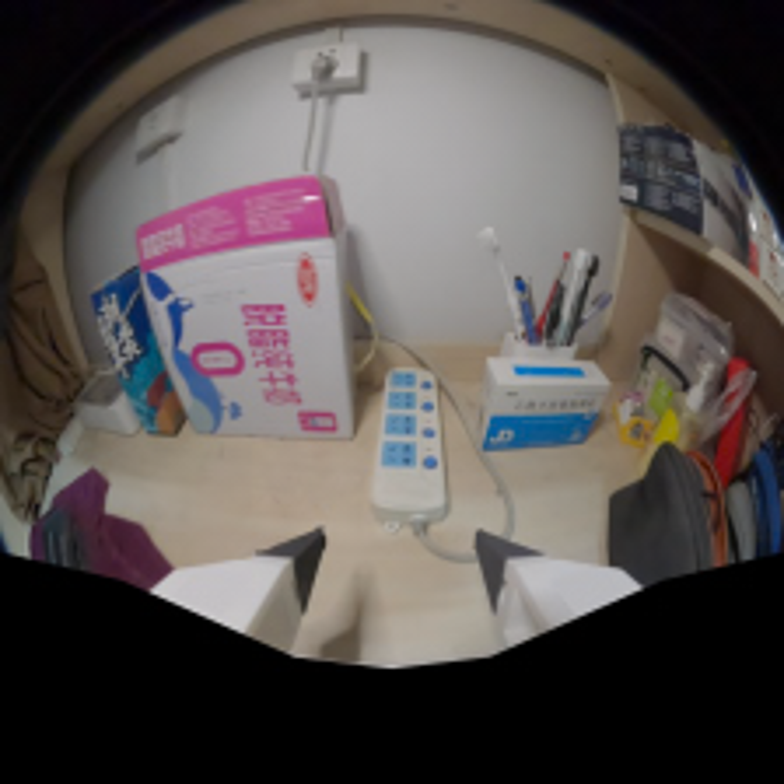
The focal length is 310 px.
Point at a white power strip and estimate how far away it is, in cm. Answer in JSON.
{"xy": [411, 481], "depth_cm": 27.0}
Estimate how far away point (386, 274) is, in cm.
41.3
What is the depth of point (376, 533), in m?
0.259
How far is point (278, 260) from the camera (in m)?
0.225
